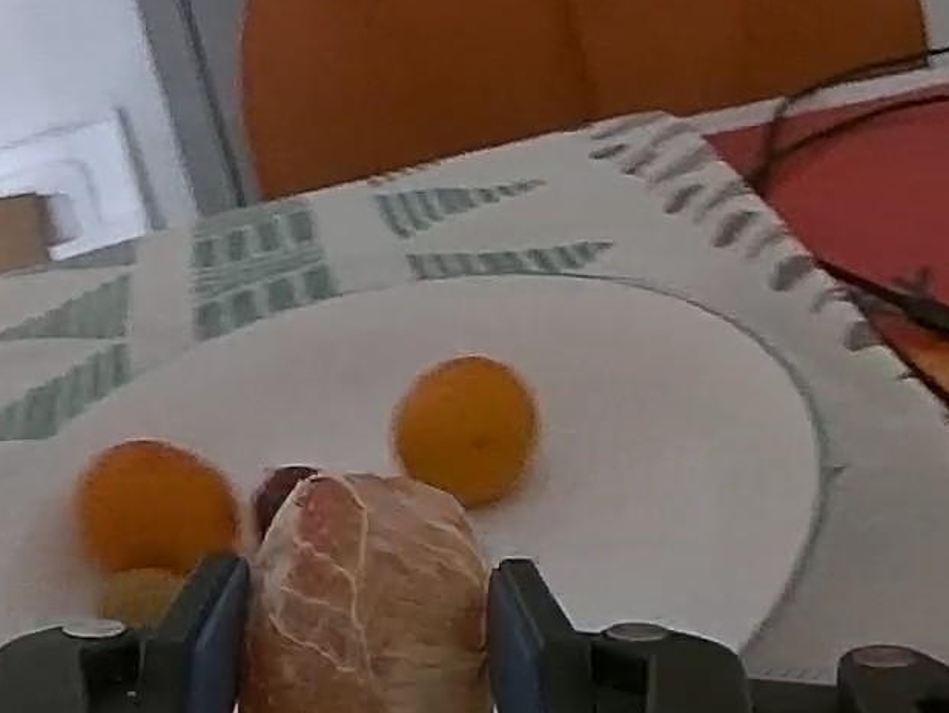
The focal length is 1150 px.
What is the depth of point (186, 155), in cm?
175.9
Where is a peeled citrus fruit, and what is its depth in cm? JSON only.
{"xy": [367, 656], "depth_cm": 11.5}
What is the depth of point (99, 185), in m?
1.75
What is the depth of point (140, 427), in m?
0.32
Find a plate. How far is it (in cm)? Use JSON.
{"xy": [679, 427], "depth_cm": 27.4}
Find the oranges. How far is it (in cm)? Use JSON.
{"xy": [158, 503], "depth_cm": 27.7}
